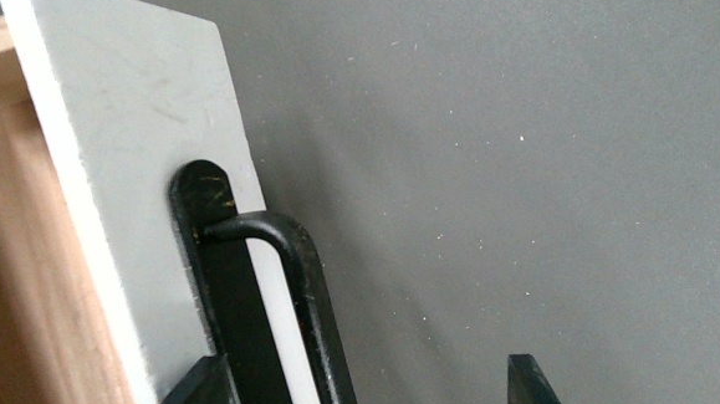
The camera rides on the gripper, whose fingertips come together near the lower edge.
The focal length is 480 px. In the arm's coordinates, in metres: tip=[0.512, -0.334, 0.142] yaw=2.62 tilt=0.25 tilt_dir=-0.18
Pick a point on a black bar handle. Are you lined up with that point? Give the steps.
Black bar handle: at (309, 312)
Where the gripper would land: (439, 261)
Gap right in the image ≈ -0.018 m
Gap up in the image ≈ 0.028 m, ignoring height (the point only appears below the landing spot because of the viewpoint)
Image right, in the arm's axes = (cos(yaw), sin(yaw)) = (cos(2.62), sin(2.62)) = (-0.867, 0.498)
Image up, in the arm's axes = (-sin(yaw), cos(yaw)) = (-0.498, -0.867)
Move = gap right · image right + gap up · image up = -0.018 · (-0.867, 0.498) + 0.028 · (-0.498, -0.867) = (0.002, -0.033) m
Goal = tip + move = (0.512, -0.334) + (0.002, -0.033) = (0.514, -0.367) m
Distance to move = √(0.002² + (-0.033)²) = 0.033 m
Lined up (within 0.02 m)? 0.033 ≥ 0.02, so no
